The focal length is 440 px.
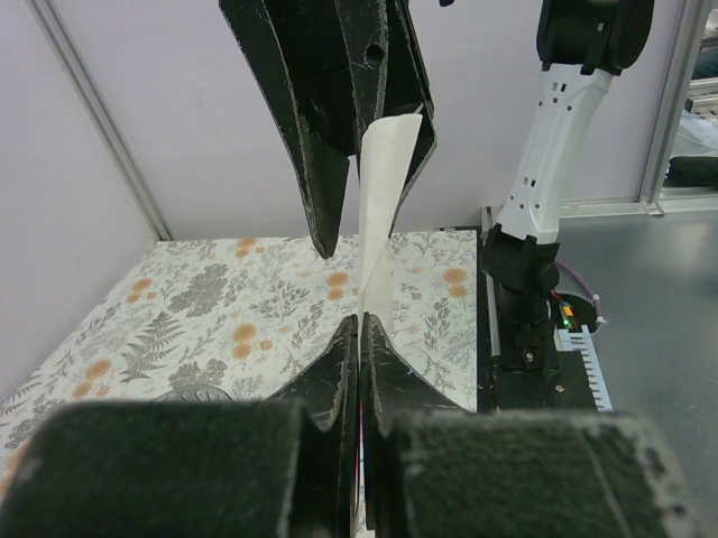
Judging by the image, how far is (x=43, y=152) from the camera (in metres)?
0.753

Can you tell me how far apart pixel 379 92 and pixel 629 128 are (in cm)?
72.2

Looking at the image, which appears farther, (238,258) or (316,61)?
(238,258)

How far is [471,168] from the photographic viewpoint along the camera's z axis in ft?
2.718

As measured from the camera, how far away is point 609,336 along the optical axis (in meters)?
0.577

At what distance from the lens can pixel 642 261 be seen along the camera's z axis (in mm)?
678

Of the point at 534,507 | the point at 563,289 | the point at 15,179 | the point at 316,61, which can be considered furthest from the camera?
the point at 15,179

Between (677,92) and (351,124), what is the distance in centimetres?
69.9

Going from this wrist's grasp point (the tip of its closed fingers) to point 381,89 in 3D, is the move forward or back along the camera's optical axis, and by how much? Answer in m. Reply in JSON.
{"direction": "forward", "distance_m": 0.035}

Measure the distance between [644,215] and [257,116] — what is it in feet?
2.380

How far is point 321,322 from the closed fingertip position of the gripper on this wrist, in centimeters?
55.4

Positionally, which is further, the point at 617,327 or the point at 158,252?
the point at 158,252

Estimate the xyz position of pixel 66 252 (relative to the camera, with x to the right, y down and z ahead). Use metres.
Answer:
(-0.545, -0.032, 0.793)

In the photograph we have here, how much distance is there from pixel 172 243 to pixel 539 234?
2.594 feet

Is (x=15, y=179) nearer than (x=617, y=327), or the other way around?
(x=617, y=327)

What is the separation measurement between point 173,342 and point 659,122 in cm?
87.4

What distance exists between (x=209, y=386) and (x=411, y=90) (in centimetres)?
56.6

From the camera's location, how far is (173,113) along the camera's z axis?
851mm

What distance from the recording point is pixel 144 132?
88.3cm

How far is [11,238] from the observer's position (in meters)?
0.700

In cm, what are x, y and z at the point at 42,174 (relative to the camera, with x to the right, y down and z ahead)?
(-55.9, -16.6, 75.0)

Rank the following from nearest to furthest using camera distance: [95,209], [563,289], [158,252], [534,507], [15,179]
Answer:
[534,507], [563,289], [15,179], [95,209], [158,252]

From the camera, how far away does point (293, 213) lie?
94.6 centimetres

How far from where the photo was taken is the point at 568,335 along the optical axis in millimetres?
592

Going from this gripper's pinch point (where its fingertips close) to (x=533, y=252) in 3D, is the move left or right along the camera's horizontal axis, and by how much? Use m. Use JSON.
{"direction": "right", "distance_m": 0.199}

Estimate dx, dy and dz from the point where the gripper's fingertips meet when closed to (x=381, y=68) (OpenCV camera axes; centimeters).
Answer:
(0.9, -10.4, 3.3)

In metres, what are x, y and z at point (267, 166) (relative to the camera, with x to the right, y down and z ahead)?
(-0.199, -0.211, 0.889)
